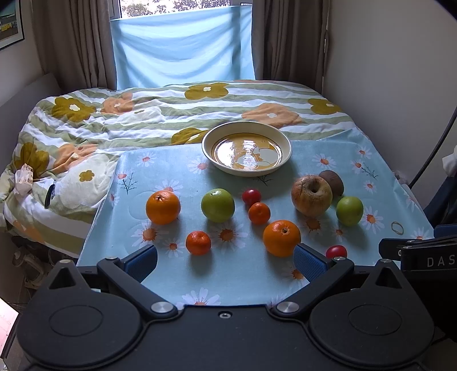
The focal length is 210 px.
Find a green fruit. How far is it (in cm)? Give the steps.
Position in the image: (218, 204)
Opposite edges: (209, 190), (226, 220)
Span in the image = sqrt((226 - 209)^2 + (220 - 190)^2) = 34 px
Physical span: about 5.4 cm
Distance = focal length * physical span / span in the image = 210 * 5.4 / 34 = 33.4 cm
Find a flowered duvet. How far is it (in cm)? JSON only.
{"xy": [73, 138], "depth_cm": 90.1}
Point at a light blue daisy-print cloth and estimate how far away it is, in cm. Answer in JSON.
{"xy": [237, 273], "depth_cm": 29.8}
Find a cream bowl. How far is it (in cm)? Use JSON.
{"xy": [213, 137], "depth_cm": 49.6}
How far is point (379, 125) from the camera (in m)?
0.885
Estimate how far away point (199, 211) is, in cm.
37.7
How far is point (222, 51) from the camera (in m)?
1.387
